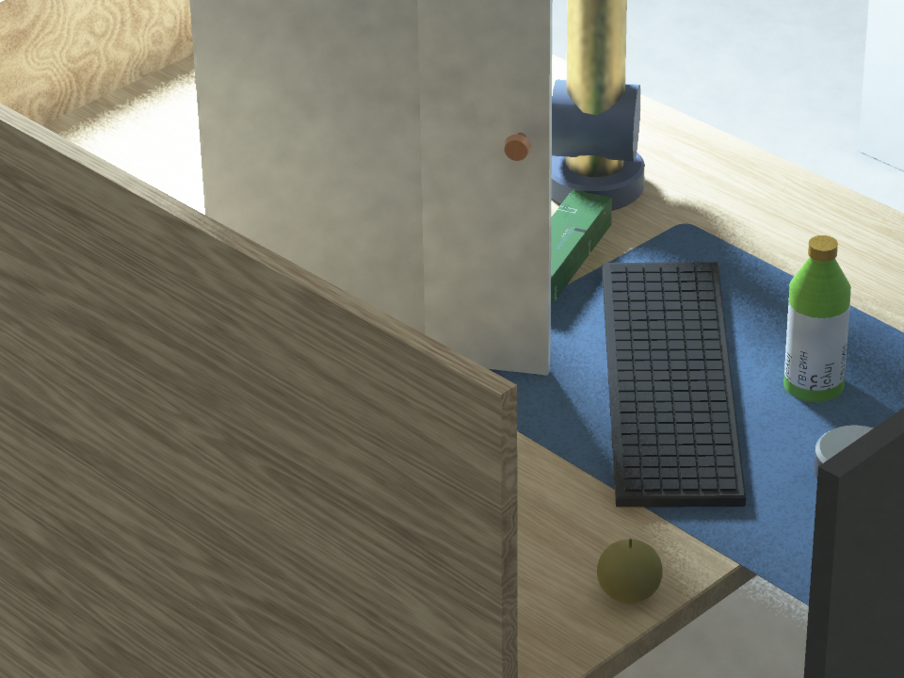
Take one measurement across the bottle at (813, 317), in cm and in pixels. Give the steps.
Actual span ≈ 6.1 cm
Endpoints: (788, 316), (847, 320)
Apparent span = √((847 - 788)² + (320 - 316)²) = 59 px
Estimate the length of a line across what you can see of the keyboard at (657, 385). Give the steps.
Actual span ≈ 13.0 cm
Endpoints: (609, 388), (731, 381)
Apparent span = √((731 - 609)² + (388 - 381)²) = 122 px
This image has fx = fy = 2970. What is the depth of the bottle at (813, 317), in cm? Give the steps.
Distance = focal length · actual span / apparent span = 2970 · 6.1 / 59 = 307.1 cm
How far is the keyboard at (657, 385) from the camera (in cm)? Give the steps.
Distance = focal length · actual span / apparent span = 2970 · 13.0 / 122 = 316.5 cm
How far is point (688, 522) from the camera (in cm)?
295.6
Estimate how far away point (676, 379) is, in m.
3.131
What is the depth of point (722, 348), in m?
3.181
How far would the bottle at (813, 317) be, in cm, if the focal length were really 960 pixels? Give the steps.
Distance = focal length · actual span / apparent span = 960 · 6.1 / 59 = 99.3 cm
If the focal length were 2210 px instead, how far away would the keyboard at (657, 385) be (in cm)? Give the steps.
Distance = focal length · actual span / apparent span = 2210 · 13.0 / 122 = 235.5 cm
